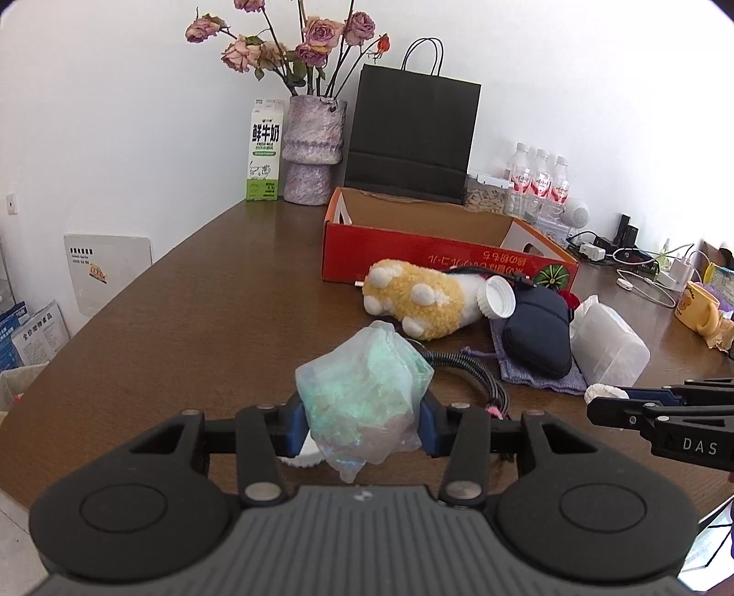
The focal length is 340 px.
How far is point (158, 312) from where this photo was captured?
0.979 feet

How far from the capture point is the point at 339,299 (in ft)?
1.206

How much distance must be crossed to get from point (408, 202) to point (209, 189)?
0.560 metres

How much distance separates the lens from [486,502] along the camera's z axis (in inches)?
2.24

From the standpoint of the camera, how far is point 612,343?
246 millimetres

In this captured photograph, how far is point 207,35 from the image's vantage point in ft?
1.542

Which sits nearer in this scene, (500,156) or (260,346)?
(260,346)

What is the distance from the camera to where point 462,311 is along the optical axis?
30.4 cm

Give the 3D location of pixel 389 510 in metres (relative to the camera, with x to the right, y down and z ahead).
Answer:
(0.005, 0.037, 0.054)

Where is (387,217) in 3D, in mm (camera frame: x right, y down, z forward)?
(41, -157, 587)

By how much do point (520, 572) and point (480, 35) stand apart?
3.107 ft

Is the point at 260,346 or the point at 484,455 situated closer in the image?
the point at 484,455

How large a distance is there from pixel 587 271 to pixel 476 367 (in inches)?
21.86

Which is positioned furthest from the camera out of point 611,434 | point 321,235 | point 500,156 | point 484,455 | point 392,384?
point 500,156

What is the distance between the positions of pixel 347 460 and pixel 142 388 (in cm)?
18.1

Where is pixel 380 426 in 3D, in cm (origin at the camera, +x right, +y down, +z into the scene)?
(0.6, 4.4, 12.1)

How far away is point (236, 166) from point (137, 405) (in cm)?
74.8

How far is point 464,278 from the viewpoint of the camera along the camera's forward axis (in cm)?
32.4

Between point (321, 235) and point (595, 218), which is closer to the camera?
point (321, 235)

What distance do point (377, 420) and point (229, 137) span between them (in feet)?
2.818

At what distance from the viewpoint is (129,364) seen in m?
0.230

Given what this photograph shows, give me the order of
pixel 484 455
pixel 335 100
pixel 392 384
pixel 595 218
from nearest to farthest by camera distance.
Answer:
pixel 484 455 → pixel 392 384 → pixel 335 100 → pixel 595 218

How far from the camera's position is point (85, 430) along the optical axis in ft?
0.540
